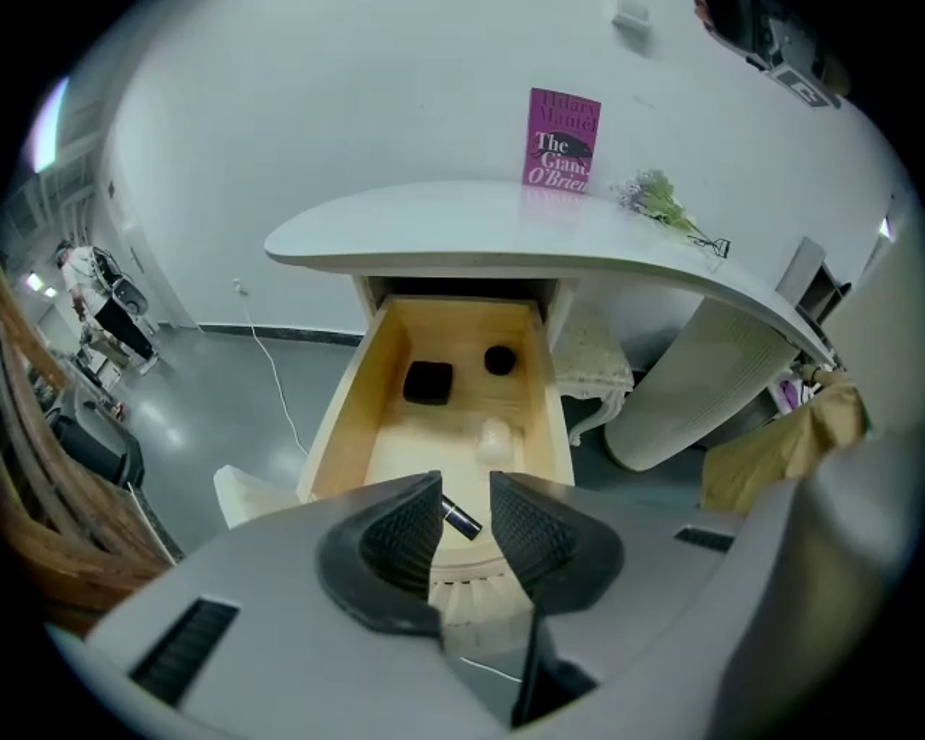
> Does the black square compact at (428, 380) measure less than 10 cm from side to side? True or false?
true
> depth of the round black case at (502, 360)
Maybe 33.5 cm.
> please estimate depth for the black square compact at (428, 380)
Roughly 31.0 cm from the viewpoint.
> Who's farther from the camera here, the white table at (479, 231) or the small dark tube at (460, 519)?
Farther: the small dark tube
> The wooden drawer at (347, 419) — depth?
Somewhere near 20.0 cm.
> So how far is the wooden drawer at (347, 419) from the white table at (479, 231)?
Somewhere around 20.3 cm.
